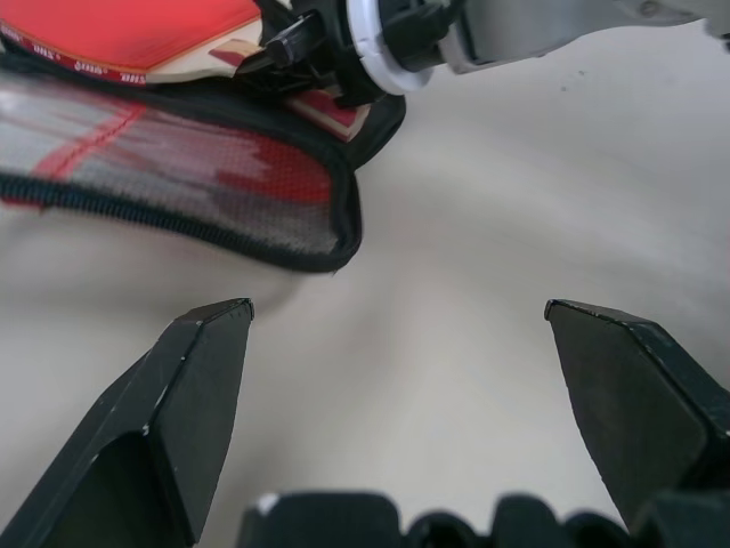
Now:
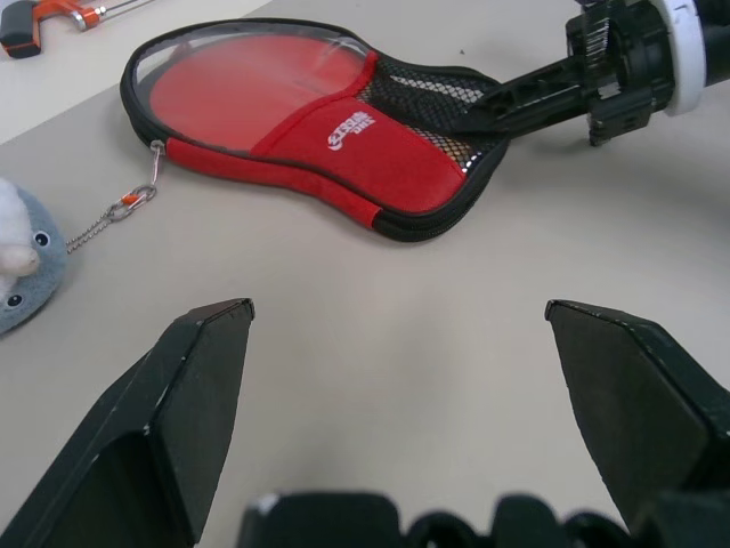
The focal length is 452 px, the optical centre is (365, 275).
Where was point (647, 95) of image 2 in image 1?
moved
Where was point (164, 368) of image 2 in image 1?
on the gripper
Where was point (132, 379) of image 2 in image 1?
on the gripper
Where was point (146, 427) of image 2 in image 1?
on the gripper
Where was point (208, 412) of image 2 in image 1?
on the gripper
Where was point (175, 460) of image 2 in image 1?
on the gripper
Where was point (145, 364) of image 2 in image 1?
on the gripper
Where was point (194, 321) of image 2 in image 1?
on the gripper
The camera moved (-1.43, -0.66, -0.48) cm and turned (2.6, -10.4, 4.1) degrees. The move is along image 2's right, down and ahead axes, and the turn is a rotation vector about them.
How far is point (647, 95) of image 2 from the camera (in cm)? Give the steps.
Same point in image 1: it moved, so can't triangulate
Estimated depth ~ 21.9 cm
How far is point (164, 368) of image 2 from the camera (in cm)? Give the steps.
Same point in image 1: it moves with the camera, so can't triangulate
Estimated depth ~ 6.6 cm
